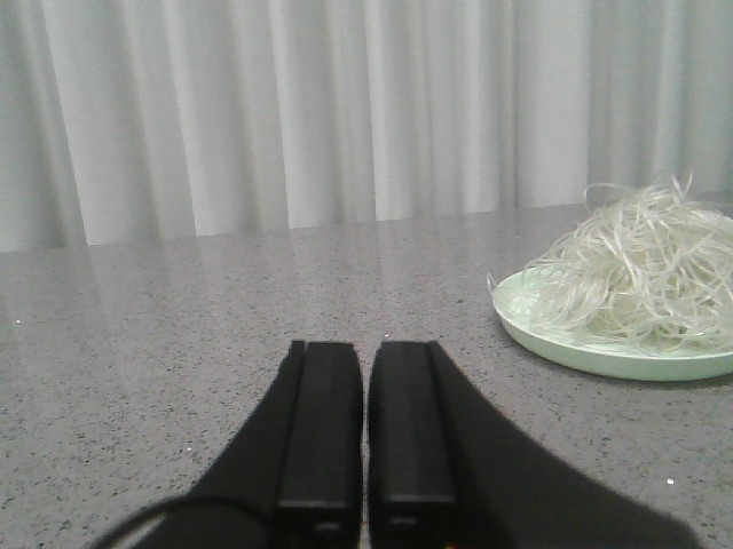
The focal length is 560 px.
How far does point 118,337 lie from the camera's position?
466 mm

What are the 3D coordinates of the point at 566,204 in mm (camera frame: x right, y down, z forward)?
(287, -65, 812)

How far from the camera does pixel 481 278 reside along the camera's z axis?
0.530 m

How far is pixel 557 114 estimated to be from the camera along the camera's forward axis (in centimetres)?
78.3

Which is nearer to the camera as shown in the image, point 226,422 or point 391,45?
point 226,422

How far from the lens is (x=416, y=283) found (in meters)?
0.532

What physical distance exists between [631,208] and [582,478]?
0.348m

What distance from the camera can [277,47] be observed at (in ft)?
2.394

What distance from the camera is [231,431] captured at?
1.043ft

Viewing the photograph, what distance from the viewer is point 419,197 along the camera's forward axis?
2.720ft

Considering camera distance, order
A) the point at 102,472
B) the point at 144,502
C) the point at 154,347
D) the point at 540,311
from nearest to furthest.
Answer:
the point at 144,502 < the point at 102,472 < the point at 540,311 < the point at 154,347

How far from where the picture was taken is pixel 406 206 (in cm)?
81.5

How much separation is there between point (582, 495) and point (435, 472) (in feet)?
0.066

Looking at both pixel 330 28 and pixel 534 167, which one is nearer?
pixel 330 28

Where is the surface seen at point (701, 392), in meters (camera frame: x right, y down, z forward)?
(0.187, 0.081, 0.318)

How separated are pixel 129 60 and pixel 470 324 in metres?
0.582

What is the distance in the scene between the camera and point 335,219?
2.675ft

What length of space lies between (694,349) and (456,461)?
0.327m

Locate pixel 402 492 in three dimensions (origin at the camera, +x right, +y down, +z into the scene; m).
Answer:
(0.005, 0.032, 0.075)

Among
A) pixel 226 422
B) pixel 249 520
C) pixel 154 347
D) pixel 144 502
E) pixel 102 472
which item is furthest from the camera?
pixel 154 347

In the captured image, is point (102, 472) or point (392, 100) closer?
point (102, 472)

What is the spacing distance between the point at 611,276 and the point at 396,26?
49.4cm
